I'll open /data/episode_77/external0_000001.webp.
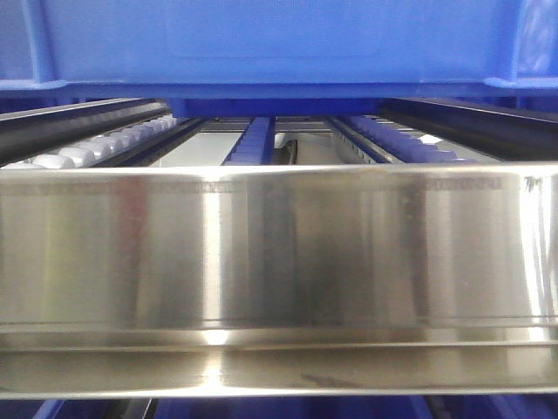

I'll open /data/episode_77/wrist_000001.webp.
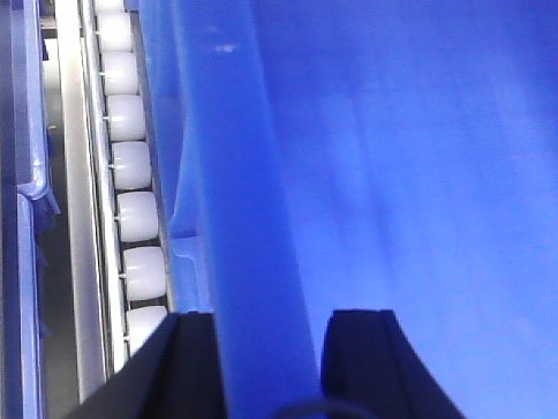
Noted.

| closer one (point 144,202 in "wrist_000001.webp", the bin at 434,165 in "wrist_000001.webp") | the bin at 434,165 in "wrist_000001.webp" |
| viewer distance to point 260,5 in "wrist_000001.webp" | 12.8 in |
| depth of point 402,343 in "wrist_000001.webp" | 3.8 in |
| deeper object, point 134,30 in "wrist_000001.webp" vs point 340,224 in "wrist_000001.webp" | point 134,30 in "wrist_000001.webp" |
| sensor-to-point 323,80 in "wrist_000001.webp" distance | 11.6 in |
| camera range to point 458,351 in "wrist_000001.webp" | 10.9 in |
